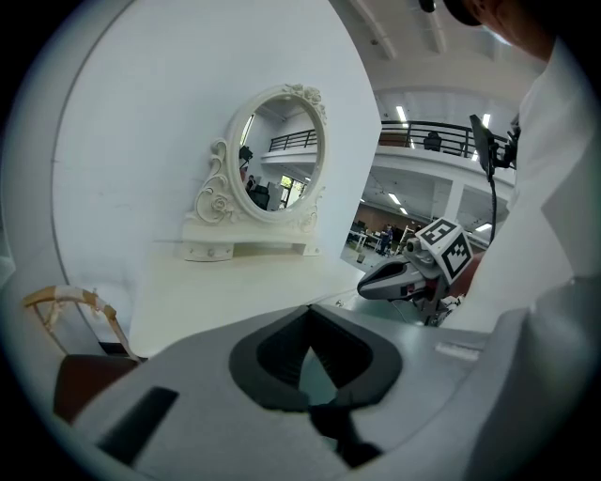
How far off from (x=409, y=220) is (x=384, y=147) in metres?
4.27

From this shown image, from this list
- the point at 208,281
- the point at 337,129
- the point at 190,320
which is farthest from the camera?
the point at 337,129

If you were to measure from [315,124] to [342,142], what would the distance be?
0.25 meters

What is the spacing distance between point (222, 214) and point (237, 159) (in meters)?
0.23

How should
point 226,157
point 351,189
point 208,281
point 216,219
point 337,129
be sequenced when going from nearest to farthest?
point 208,281
point 226,157
point 216,219
point 337,129
point 351,189

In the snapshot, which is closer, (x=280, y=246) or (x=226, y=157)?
(x=226, y=157)

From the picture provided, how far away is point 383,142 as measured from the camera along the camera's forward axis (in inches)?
115.08

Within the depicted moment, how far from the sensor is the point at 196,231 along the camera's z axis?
1.417 ft

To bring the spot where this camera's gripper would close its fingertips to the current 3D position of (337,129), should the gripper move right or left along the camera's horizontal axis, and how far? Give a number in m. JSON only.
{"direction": "right", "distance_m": 0.205}

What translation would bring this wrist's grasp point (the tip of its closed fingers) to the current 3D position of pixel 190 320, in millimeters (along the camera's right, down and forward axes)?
(-254, 123, 124)

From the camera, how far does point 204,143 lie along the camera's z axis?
0.40m

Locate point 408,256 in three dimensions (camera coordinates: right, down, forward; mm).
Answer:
(190, 31, 223)

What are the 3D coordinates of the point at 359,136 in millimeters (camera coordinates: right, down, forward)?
(435, -805, 921)

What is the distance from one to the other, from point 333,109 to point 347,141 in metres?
0.25

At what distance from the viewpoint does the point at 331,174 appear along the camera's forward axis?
875 mm

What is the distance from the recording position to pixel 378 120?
1041 mm

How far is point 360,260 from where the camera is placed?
5.19 meters

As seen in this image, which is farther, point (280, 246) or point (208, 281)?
point (280, 246)

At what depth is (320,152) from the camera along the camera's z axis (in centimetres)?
75.1

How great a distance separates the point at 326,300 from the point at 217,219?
0.54m

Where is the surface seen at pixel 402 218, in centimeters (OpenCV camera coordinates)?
(454.5, -98.1, 571.2)

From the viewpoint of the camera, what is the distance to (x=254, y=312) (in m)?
0.34

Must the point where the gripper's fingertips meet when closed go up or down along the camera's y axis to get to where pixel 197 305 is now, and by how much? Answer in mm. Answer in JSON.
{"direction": "down", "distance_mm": 107}

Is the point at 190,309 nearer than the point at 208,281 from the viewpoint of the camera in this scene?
Yes

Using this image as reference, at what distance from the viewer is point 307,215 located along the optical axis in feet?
2.83

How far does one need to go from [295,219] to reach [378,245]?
250.46 inches

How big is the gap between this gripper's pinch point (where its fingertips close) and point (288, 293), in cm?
37.3
